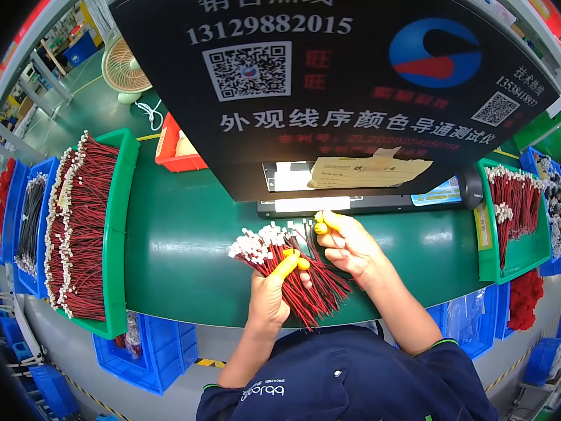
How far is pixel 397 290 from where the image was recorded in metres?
0.270

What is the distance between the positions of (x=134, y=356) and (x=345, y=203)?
1118 mm

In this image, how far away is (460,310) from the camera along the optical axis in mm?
617

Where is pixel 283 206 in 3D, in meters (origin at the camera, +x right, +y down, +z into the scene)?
(0.005, -0.005, 0.322)

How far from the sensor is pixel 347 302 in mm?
332

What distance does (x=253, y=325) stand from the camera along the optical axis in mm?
269

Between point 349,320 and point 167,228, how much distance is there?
38.0cm

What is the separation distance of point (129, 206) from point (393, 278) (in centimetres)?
52.9

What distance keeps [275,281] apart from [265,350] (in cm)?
12.8

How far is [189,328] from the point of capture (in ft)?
3.144

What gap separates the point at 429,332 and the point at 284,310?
24.7 centimetres

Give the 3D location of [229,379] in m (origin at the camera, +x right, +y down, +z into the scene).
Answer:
(-0.096, 0.296, 0.283)

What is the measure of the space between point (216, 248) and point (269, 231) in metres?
0.127

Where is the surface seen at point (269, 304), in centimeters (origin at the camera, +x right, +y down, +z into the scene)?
(-1.6, 12.4, 26.5)

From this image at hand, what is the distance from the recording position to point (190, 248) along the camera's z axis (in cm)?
36.7

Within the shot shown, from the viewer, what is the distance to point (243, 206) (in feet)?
1.279

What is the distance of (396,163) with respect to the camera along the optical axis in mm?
105

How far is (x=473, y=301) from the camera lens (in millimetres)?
675
